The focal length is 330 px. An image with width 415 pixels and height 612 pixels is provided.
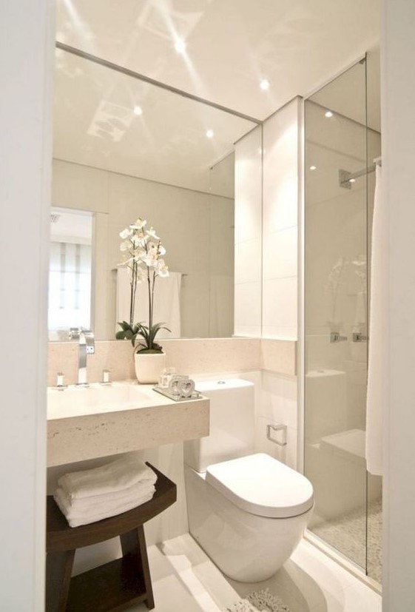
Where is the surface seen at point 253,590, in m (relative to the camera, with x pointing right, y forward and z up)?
(0.20, 1.49, -1.27)

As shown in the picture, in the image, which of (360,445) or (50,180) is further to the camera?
(360,445)

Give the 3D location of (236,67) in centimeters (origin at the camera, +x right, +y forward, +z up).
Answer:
(15, 169, 120)

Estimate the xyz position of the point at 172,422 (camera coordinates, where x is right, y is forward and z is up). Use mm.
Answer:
(-133, 1281, -448)

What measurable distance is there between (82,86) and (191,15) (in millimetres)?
624

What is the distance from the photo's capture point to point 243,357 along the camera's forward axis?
82.0 inches

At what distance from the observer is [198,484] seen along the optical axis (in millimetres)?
1695

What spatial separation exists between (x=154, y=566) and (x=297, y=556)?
28.7 inches

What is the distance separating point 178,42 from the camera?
1.53 meters

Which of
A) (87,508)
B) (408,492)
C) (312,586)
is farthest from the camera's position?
(312,586)

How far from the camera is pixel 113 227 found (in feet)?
5.82

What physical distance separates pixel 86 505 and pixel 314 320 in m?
1.44

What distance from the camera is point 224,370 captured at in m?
2.02

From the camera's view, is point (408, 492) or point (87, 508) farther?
point (87, 508)

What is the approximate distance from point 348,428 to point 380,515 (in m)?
0.56

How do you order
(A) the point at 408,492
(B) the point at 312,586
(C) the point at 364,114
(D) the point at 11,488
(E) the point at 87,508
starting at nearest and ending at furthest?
(D) the point at 11,488 → (A) the point at 408,492 → (E) the point at 87,508 → (B) the point at 312,586 → (C) the point at 364,114

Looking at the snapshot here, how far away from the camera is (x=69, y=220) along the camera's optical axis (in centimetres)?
165

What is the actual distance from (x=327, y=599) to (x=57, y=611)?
111cm

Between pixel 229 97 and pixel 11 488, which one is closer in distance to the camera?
pixel 11 488

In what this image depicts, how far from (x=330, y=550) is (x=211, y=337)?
1.29m

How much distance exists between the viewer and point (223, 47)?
156 centimetres

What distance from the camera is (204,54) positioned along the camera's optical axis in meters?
1.60

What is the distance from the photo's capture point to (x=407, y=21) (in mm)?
613
